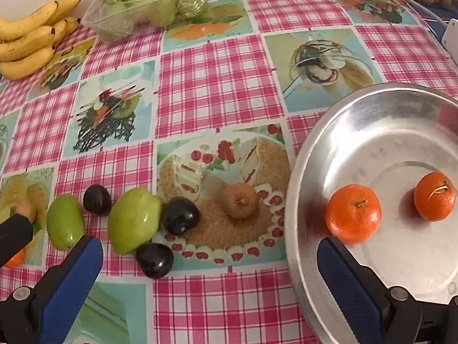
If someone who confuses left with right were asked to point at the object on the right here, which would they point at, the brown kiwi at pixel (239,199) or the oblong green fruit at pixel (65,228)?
the oblong green fruit

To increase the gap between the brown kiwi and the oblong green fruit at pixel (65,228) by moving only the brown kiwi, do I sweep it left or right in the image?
right

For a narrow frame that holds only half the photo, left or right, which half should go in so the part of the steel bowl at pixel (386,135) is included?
right

